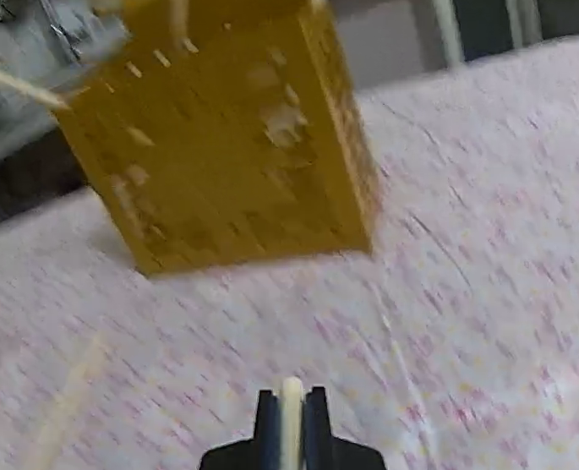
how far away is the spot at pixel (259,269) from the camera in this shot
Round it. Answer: 30 cm.
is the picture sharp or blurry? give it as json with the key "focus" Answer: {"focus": "blurry"}
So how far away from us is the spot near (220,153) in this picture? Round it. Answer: 27 cm.
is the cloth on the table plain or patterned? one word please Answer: patterned
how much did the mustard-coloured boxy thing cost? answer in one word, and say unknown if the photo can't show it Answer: unknown
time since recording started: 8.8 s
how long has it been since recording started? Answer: it's been 8.8 seconds since recording started.
